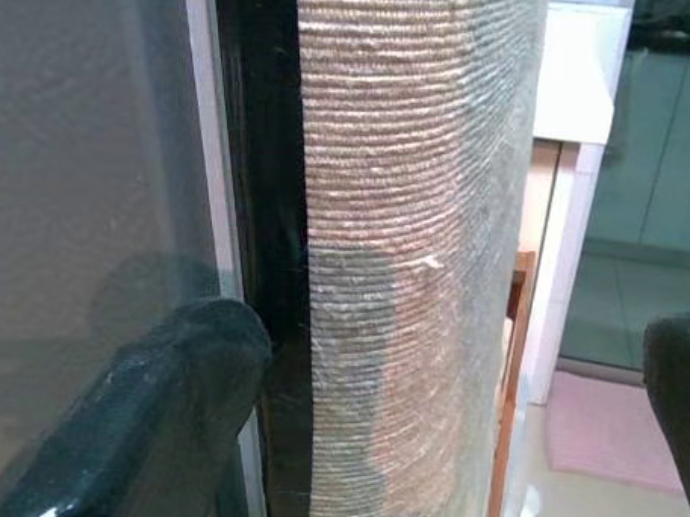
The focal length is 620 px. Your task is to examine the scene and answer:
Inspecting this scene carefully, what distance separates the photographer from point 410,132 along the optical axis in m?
0.092

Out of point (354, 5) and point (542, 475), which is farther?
point (542, 475)

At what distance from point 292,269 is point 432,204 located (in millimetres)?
25

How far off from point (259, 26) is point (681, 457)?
0.083 meters

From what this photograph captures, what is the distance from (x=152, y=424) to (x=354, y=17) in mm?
54

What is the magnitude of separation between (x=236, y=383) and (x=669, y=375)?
2.55 inches

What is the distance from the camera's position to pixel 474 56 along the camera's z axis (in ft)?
0.307

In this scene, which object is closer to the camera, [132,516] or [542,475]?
[132,516]

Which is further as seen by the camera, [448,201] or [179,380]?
[448,201]

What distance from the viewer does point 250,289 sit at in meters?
0.100

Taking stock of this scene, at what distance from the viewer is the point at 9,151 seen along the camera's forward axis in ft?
0.311

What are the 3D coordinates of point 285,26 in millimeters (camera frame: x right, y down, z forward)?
(-7, -29, 78)

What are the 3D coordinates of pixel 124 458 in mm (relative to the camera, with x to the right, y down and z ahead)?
(-22, 20, 62)

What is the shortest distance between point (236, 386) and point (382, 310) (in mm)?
31

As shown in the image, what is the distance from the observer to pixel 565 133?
58.5cm

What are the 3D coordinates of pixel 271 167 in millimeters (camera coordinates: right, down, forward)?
(-10, -13, 89)

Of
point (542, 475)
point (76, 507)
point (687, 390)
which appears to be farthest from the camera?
point (542, 475)

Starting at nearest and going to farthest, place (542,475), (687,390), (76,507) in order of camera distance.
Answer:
(76,507)
(687,390)
(542,475)

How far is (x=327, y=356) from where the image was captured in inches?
4.36

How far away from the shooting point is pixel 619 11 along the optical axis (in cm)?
97.3

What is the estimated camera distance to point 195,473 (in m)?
0.079

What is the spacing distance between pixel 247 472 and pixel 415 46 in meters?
0.080

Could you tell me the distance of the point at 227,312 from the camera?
89mm
